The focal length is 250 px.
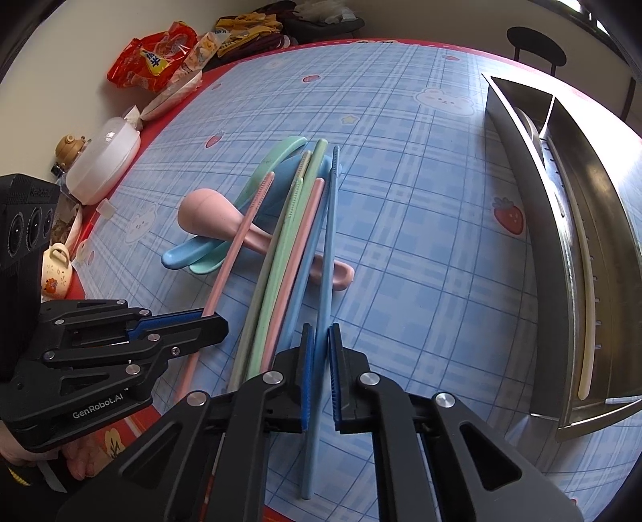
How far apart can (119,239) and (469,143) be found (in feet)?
1.348

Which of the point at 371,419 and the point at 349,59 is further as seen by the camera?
the point at 349,59

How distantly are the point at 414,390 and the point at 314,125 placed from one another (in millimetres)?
239

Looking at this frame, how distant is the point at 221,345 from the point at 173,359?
1.99 inches

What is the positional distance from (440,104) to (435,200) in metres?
0.138

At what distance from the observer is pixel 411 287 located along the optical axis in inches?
5.19

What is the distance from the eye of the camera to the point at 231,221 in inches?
5.99

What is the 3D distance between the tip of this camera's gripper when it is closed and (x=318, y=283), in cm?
3.0

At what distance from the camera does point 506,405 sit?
88mm

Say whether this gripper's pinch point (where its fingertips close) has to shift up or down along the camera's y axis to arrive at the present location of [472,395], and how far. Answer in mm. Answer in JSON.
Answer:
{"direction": "down", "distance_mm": 30}

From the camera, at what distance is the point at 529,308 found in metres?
0.104

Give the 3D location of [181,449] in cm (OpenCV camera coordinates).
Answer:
(-3.6, 4.7, 4.4)

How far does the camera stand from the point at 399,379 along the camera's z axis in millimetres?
114

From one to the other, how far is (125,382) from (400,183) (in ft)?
0.641

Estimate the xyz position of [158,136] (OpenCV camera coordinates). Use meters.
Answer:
(-0.327, -0.266, 0.370)

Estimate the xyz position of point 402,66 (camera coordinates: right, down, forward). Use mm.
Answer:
(115, -277, 243)

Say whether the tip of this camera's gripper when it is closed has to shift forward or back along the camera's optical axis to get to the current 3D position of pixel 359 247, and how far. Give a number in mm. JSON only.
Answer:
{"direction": "forward", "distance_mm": 21}

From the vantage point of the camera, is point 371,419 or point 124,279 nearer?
point 371,419

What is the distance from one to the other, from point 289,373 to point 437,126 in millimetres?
224

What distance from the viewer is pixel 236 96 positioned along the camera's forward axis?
0.321 m

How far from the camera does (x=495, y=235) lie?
12.7cm

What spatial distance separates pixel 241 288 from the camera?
0.162m

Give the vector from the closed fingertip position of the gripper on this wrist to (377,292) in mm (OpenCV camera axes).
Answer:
(32, -22, 7)

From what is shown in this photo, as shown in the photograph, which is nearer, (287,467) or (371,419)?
(371,419)

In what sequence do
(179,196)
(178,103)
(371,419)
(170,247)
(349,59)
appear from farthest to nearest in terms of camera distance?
(178,103), (349,59), (179,196), (170,247), (371,419)

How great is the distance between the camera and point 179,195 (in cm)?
23.5

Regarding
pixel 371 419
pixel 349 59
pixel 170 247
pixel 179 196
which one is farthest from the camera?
pixel 349 59
